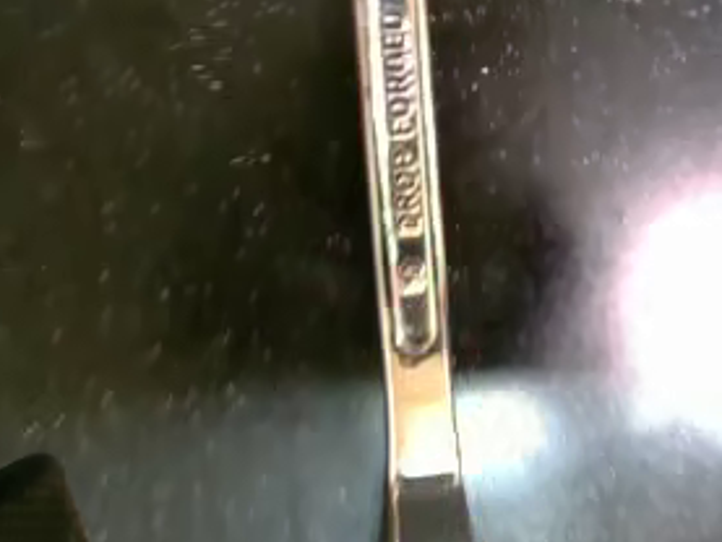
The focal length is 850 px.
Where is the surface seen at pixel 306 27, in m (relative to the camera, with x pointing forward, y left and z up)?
(0.150, 0.009, 0.044)

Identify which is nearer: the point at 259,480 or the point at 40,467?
the point at 40,467

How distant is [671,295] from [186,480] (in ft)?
0.32

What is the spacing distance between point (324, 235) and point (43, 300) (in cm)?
5.2

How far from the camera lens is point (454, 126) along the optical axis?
15.3 centimetres

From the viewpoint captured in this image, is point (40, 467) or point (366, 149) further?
point (366, 149)

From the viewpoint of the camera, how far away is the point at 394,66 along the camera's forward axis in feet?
0.49

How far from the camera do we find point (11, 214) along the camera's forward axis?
158 mm

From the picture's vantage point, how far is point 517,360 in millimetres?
161

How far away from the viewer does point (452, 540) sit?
0.16m

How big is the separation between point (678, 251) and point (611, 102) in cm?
3.1

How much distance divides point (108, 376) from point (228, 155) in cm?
4.7

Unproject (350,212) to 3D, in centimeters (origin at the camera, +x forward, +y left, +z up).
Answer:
(15.7, 0.1, 1.1)

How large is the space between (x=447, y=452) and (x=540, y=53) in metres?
0.08

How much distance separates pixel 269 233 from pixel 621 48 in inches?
2.88

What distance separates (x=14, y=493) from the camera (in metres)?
0.10

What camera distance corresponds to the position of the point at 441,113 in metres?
0.15

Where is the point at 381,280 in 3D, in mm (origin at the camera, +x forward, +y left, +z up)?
(158, -4, -1)

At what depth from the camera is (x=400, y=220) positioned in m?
0.15

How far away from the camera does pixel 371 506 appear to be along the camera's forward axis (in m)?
0.17
